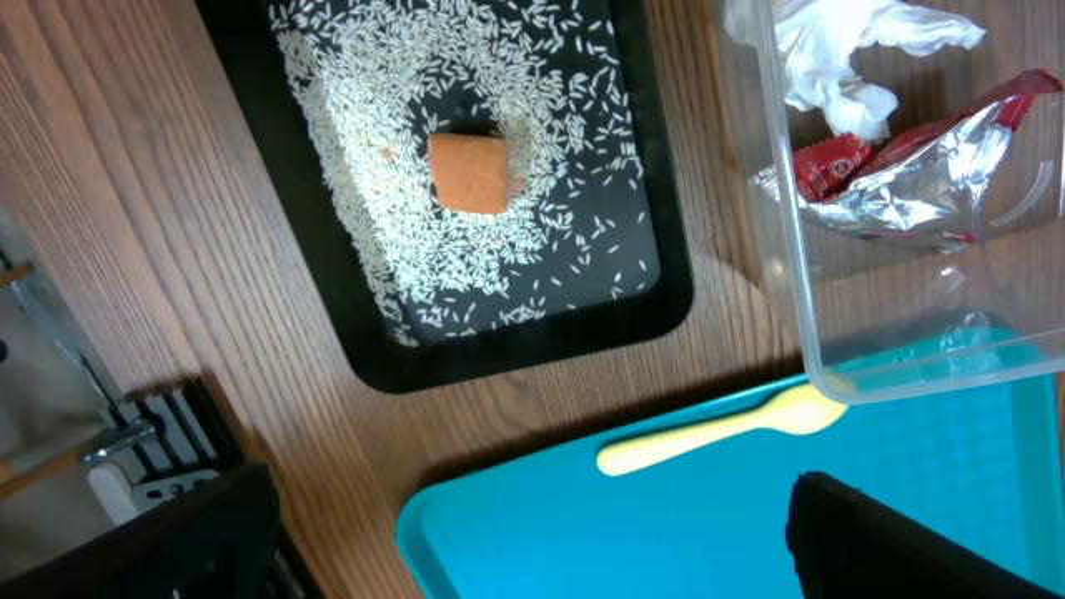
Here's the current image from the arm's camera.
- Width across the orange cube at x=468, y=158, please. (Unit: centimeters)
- 3.7 cm
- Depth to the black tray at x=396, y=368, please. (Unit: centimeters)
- 31.5 cm
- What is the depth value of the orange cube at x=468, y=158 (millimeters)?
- 264 mm
